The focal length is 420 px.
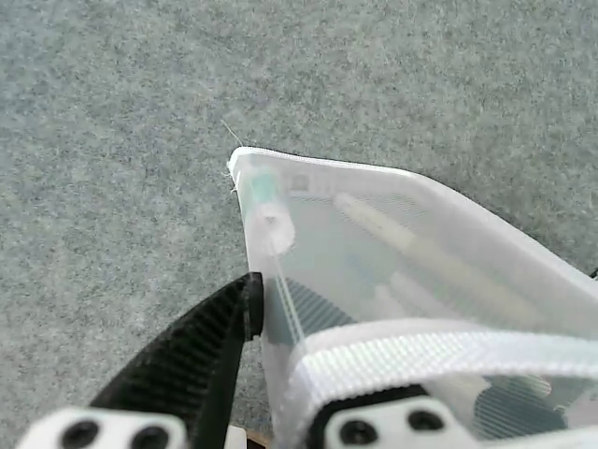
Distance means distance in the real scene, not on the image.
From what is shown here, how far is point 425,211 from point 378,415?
21.0cm

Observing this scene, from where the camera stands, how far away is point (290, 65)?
0.900 ft

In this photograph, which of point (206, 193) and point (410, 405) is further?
point (206, 193)

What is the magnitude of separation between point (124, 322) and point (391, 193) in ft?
0.610

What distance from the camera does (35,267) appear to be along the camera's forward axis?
0.258 metres

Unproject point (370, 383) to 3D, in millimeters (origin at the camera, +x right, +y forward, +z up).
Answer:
(16, 83, -32)

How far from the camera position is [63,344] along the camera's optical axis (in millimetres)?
260

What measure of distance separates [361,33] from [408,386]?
250 mm

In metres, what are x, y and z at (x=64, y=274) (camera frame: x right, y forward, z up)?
(-0.137, 0.260, -0.033)

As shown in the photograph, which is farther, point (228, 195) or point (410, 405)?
point (228, 195)

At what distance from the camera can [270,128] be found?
0.898ft

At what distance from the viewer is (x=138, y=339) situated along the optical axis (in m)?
0.266

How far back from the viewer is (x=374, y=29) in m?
0.281

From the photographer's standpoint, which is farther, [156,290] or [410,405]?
[156,290]

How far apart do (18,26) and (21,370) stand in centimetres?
20.7

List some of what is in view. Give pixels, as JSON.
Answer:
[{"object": "pouch", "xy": [421, 263]}]

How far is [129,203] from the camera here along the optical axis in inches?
10.39

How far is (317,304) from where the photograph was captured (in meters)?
0.115
